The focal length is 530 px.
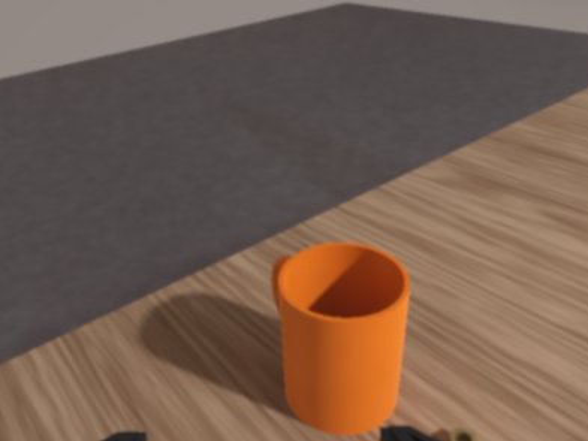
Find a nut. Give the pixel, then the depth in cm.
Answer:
[463,437], 34.2 cm

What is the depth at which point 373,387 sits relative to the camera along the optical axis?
0.330 m

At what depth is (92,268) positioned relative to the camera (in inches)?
73.00

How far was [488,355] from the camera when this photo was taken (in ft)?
1.342

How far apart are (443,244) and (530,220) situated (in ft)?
0.353

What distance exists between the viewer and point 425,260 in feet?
1.699

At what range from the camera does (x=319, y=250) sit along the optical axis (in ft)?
1.191

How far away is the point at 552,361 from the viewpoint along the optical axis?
1.320 ft

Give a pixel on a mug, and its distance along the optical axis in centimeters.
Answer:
(341, 353), 31.0 centimeters

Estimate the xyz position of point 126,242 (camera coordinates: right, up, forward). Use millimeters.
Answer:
(-649, -90, 1993)

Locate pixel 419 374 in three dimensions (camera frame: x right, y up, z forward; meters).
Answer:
(0.093, -0.116, 0.393)

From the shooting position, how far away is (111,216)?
7.142 feet

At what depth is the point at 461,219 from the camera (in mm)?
582
